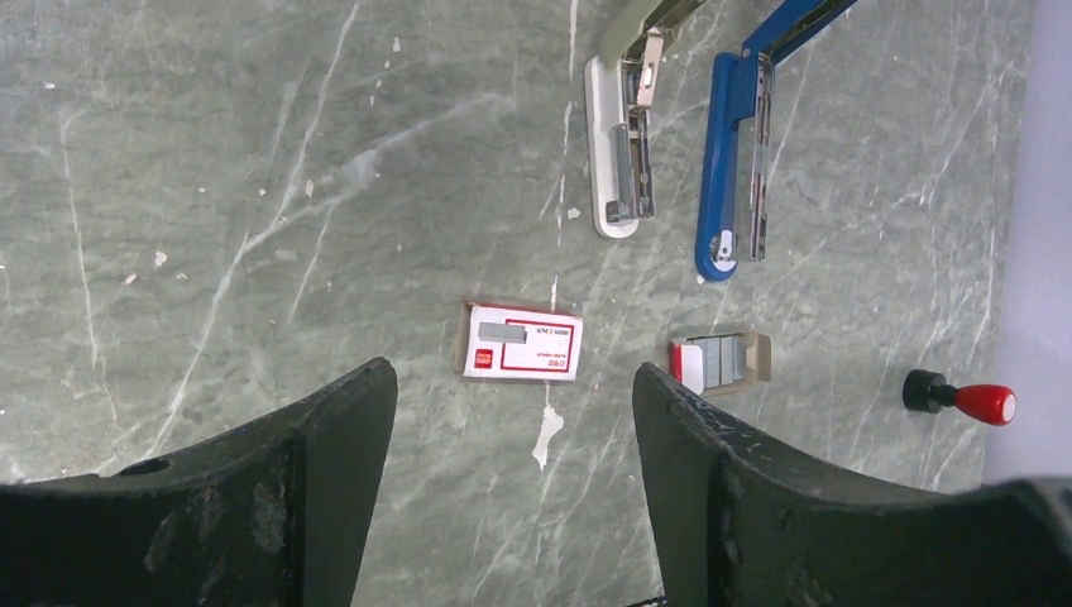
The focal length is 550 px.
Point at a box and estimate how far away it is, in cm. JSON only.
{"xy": [518, 342], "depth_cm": 29.1}
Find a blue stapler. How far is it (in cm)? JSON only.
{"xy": [742, 79], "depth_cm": 35.3}
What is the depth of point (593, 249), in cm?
33.1
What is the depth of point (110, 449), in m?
0.220
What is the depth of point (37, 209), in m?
0.204
